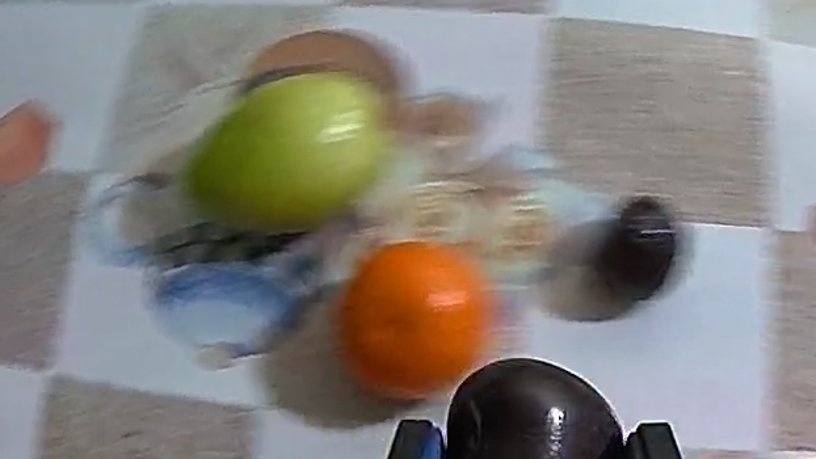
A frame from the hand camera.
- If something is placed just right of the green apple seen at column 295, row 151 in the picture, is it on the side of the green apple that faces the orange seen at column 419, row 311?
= yes
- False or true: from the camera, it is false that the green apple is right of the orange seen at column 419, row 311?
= true
